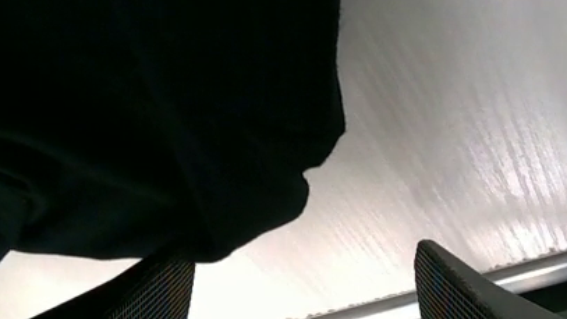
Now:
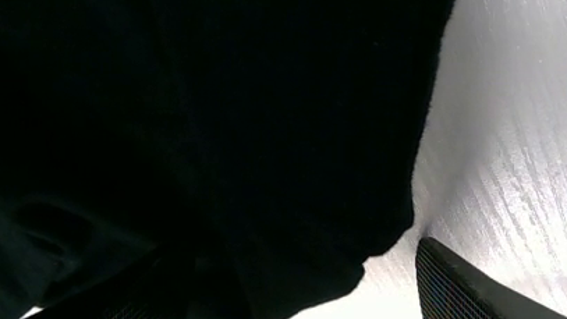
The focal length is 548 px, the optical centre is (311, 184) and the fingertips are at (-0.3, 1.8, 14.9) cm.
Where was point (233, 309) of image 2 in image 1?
[194, 240]
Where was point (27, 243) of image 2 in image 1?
out of view
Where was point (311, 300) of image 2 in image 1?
[268, 223]
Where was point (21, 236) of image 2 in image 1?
out of view
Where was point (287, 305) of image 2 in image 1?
[246, 231]
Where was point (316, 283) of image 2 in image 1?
[269, 204]
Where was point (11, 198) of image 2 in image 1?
out of view
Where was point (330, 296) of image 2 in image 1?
[285, 217]
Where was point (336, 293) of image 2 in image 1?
[289, 214]
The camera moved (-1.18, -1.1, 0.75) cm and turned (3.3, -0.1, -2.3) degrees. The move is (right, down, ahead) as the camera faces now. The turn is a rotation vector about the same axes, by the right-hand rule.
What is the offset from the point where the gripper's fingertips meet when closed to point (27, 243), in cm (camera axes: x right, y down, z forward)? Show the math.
Same point in image 1: out of view, so can't triangulate
Depth ≈ 15.1 cm
Right of the camera = (x - centre x) * depth / focal length = (27 - 311) * 15.1 / 548 = -7.8 cm
Down from the camera = (y - centre y) * depth / focal length = (243 - 184) * 15.1 / 548 = 1.6 cm
From the fingertips = (right, down, depth) - fingertips = (-7.8, 1.6, 15.1) - (-0.3, 1.8, 14.9) = (-7.5, -0.2, 0.2) cm
Would the fingertips close on that exact spot? no
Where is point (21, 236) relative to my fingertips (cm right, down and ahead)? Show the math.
Same point in image 1: out of view, so can't triangulate
Depth ≈ 14.4 cm
Right of the camera = (x - centre x) * depth / focal length = (21 - 311) * 14.4 / 548 = -7.6 cm
Down from the camera = (y - centre y) * depth / focal length = (236 - 184) * 14.4 / 548 = 1.4 cm
From the fingertips = (right, down, depth) - fingertips = (-7.6, 1.4, 14.4) - (-0.3, 1.8, 14.9) = (-7.3, -0.4, -0.5) cm
Would the fingertips close on that exact spot? no
